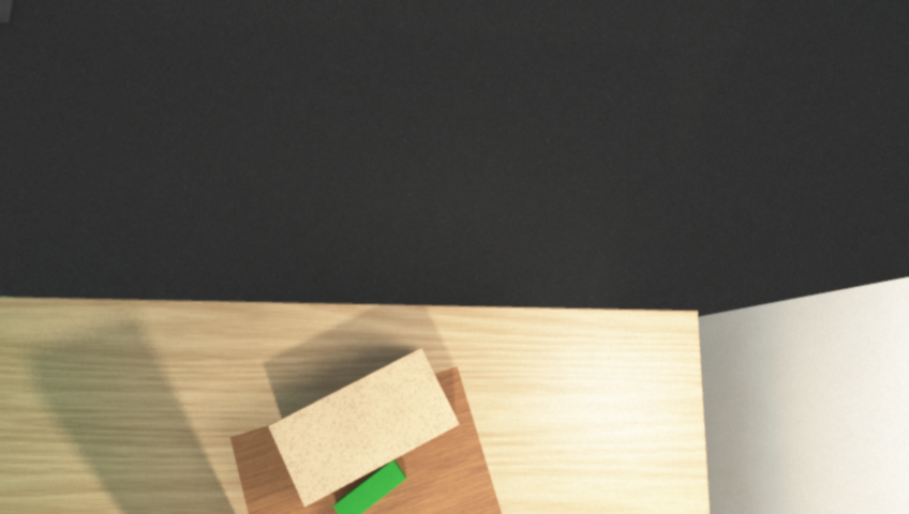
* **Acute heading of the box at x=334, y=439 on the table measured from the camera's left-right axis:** 27°
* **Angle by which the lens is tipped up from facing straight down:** 11°
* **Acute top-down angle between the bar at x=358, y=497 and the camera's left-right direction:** 37°
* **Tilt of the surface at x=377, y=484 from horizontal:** 0°
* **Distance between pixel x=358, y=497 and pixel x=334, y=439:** 9.0 centimetres
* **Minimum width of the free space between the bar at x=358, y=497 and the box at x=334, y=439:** 0.6 centimetres
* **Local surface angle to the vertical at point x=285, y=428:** 90°
